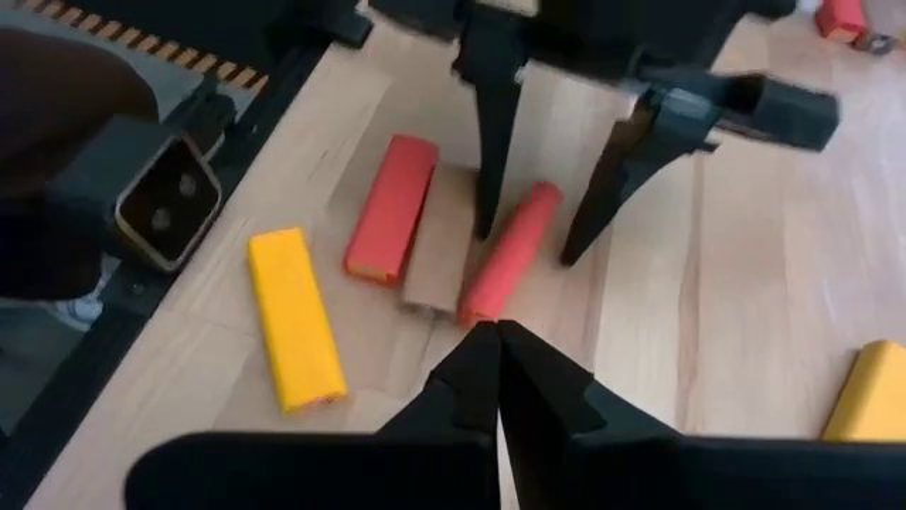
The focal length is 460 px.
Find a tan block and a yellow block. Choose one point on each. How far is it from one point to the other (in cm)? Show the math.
Tan block: pixel (435, 255), depth ~ 20.1 cm
Yellow block: pixel (296, 318), depth ~ 17.7 cm
Gap across the image ~ 5.8 cm
Depth gap = 20.1 - 17.7 = 2.4 cm
Distance = sqrt(gap across the image**2 + depth gap**2) = sqrt(5.8**2 + 2.4**2) = 6.3 cm
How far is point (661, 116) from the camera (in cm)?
17.2
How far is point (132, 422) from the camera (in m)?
0.166
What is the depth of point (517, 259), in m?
0.203
